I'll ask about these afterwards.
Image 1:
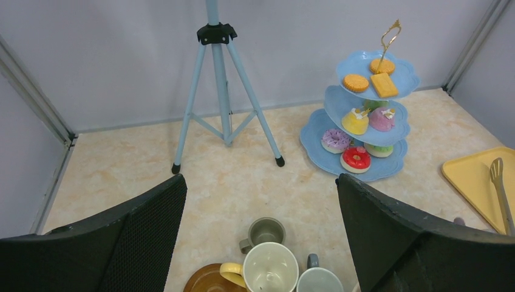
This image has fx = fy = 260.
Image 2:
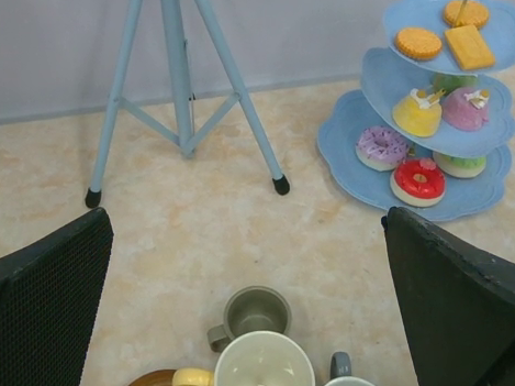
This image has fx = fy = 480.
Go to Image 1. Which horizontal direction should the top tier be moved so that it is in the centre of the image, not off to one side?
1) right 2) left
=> 2)
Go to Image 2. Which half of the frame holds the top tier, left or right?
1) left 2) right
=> 2)
